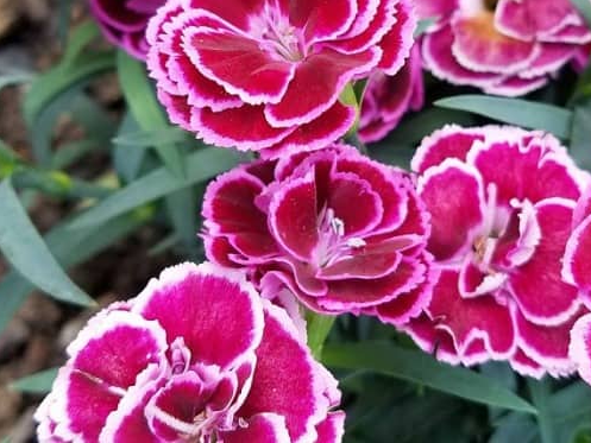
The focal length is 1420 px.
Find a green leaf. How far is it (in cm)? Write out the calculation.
Pixel: (421, 373)
Endpoints: (324, 347), (533, 409)
Size in the image = sqrt((533 - 324)^2 + (409 - 347)^2) = 218 px
Real size ≈ 3.8 cm
Depth = focal length * real size / size in the image = 1420 * 3.8 / 218 = 24.8 cm
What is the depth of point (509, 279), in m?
0.236
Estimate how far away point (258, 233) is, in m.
0.218
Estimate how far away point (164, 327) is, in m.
0.209
